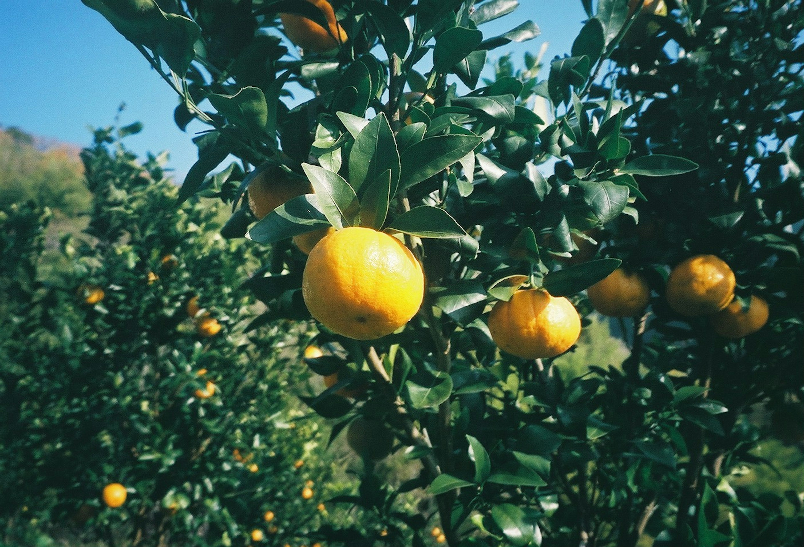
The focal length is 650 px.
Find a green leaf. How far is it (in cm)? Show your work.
Pixel: (289, 220)
Endpoints: (246, 236), (319, 208)
Apparent size = √((319 − 246)² + (236 − 208)²) = 78 px
True size ≈ 4.7 cm
Distance = focal length × true size / apparent size = 650 × 4.7 / 78 = 39.2 cm
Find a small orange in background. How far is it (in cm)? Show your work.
Pixel: (535, 324)
Endpoints: (488, 323), (580, 325)
Apparent size = √((580 − 488)² + (325 − 323)²) = 92 px
True size ≈ 7.1 cm
Distance = focal length × true size / apparent size = 650 × 7.1 / 92 = 50.2 cm
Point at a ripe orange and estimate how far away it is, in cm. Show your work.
Pixel: (362, 283)
Endpoints: (305, 272), (422, 296)
Apparent size = √((422 − 305)² + (296 − 272)²) = 119 px
True size ≈ 7.3 cm
Distance = focal length × true size / apparent size = 650 × 7.3 / 119 = 39.9 cm
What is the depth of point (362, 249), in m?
0.388
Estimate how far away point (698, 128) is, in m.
0.705
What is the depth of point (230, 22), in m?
0.490
